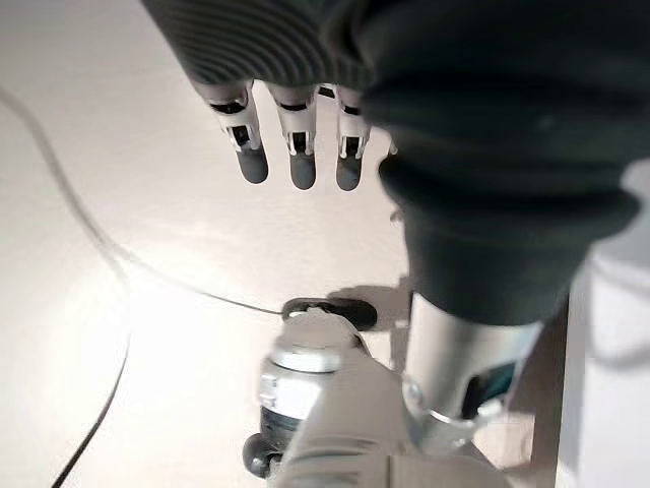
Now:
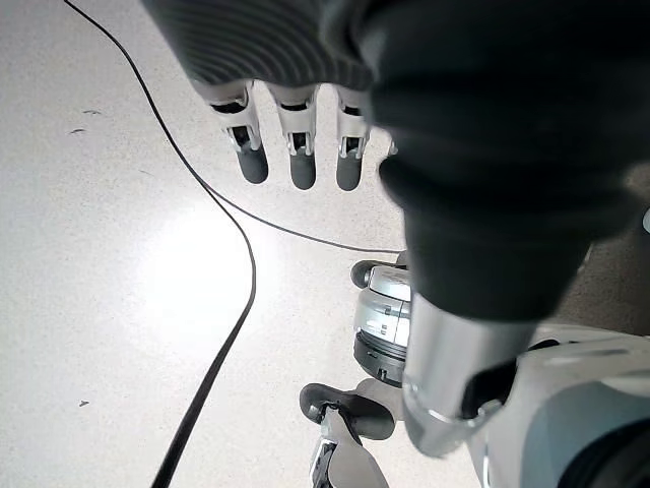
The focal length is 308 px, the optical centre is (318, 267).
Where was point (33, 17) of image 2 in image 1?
out of view
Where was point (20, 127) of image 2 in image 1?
out of view
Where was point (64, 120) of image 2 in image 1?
out of view
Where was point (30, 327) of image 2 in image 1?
out of view
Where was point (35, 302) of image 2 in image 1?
out of view
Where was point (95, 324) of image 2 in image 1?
out of view
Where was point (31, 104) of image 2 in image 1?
out of view
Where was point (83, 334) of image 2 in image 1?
out of view
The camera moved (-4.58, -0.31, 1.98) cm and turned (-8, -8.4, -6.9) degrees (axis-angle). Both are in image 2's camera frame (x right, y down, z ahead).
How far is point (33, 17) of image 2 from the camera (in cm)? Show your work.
Match in image 1: out of view, so can't triangulate
Estimated depth ≈ 63.7 cm
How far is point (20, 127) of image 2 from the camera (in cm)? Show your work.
Match in image 1: out of view, so can't triangulate
Estimated depth ≈ 63.9 cm
